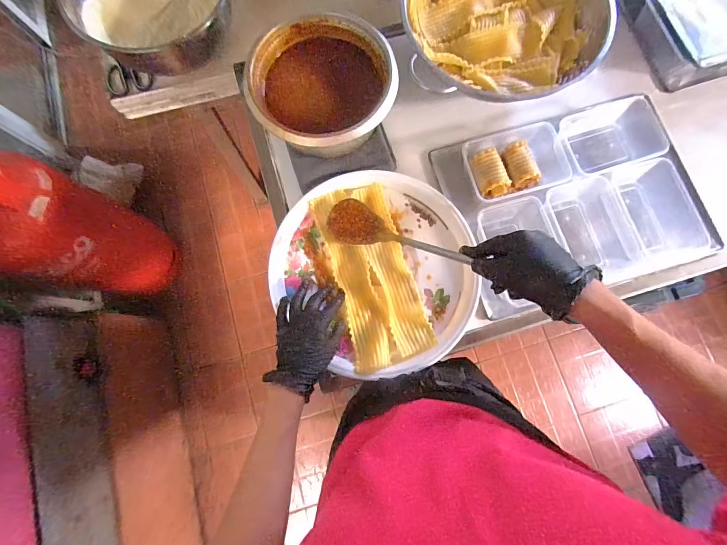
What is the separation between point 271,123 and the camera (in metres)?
0.53

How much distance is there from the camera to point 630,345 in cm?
33.0

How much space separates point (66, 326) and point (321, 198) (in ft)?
2.78

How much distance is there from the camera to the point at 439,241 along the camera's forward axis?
0.61 m

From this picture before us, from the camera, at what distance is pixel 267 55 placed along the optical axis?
553mm

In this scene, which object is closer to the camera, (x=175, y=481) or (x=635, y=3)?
(x=635, y=3)

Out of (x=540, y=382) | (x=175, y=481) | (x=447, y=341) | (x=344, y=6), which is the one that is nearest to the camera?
(x=447, y=341)

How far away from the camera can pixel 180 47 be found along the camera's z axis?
685mm

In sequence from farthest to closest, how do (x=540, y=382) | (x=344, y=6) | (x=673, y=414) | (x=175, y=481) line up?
(x=540, y=382), (x=175, y=481), (x=344, y=6), (x=673, y=414)

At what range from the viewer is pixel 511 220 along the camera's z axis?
627mm

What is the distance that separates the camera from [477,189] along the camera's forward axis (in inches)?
23.08

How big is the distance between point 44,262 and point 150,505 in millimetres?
753

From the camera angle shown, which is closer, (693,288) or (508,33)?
(508,33)

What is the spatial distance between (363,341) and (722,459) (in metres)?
0.42

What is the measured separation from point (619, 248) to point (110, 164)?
69.55 inches

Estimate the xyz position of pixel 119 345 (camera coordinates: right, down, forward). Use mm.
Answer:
(-765, 228, 1077)

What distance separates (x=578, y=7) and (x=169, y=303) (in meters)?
1.50

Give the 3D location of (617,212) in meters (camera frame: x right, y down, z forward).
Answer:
(0.441, -0.105, 0.594)

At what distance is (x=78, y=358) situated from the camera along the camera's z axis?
3.047 ft

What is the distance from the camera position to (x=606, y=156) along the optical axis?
67.2 cm

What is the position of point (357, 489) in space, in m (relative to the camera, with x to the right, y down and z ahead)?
(-0.004, 0.177, 0.283)

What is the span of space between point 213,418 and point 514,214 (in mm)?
1291

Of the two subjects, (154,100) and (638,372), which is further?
(154,100)
